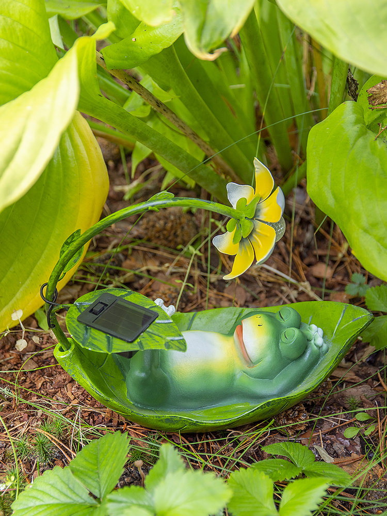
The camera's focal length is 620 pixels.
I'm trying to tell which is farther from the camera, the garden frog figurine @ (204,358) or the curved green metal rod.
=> garden frog figurine
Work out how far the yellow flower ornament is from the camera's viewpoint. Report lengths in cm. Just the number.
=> 48.1
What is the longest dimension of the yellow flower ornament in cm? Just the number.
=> 8.7
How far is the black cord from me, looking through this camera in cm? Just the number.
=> 48.3
